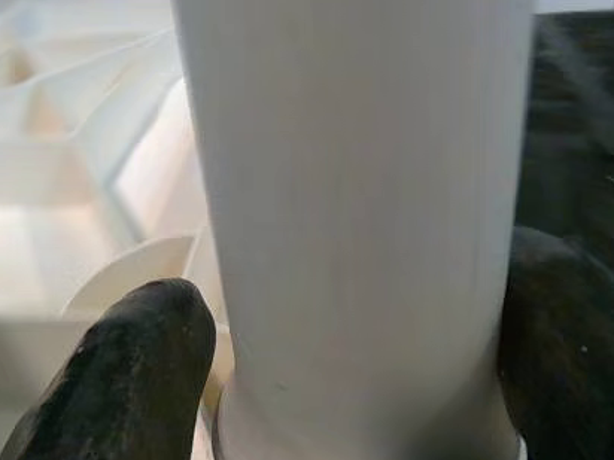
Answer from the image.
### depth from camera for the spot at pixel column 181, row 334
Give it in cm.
Roughly 8.5 centimetres from the viewpoint.

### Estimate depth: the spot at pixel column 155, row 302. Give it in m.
I'd estimate 0.086 metres.

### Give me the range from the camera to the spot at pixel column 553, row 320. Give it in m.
About 0.074 metres.

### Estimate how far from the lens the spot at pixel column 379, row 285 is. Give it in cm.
It's 6.6 centimetres away.

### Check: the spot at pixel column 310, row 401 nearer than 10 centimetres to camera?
yes

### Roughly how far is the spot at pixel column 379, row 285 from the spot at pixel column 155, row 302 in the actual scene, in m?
Straight line: 0.036 metres.

